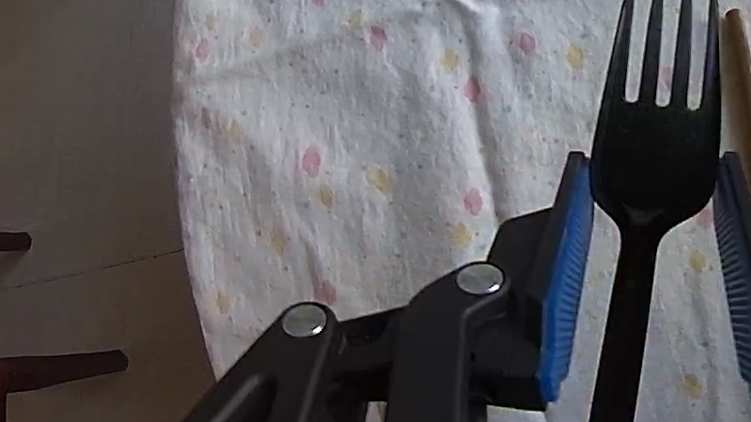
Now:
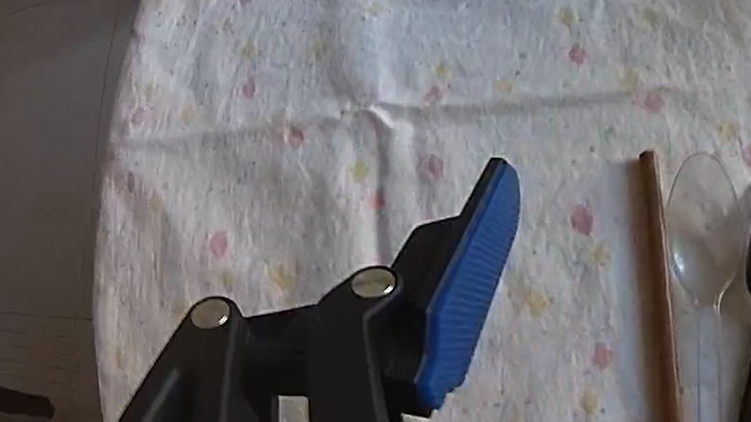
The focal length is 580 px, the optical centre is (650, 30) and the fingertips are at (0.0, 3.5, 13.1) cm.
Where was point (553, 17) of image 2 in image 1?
out of view
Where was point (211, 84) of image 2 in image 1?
out of view
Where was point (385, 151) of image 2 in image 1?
[474, 37]
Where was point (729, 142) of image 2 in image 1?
out of view
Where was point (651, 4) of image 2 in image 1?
out of view
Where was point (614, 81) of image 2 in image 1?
out of view
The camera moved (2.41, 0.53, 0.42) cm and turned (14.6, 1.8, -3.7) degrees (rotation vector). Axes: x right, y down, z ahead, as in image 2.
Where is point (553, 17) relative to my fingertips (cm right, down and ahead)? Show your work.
In image 1: out of view, so can't triangulate
Estimated depth: about 24.1 cm
Right of the camera = (x - centre x) * depth / focal length = (553 - 650) * 24.1 / 580 = -4.0 cm
Down from the camera = (y - centre y) * depth / focal length = (17 - 30) * 24.1 / 580 = -0.5 cm
From the fingertips = (right, down, depth) - fingertips = (-4.0, -0.5, 24.1) - (0.0, 3.5, 13.1) = (-4.0, -4.0, 11.0) cm
Would the fingertips close on that exact spot? no
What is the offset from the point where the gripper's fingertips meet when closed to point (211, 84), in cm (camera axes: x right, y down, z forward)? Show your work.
In image 1: out of view, so can't triangulate
Estimated depth: about 19.3 cm
Right of the camera: about -18.7 cm
Down from the camera: about 2.3 cm
From the fingertips = (right, down, depth) - fingertips = (-18.7, 2.3, 19.3) - (0.0, 3.5, 13.1) = (-18.7, -1.2, 6.2) cm
Would the fingertips close on that exact spot? no
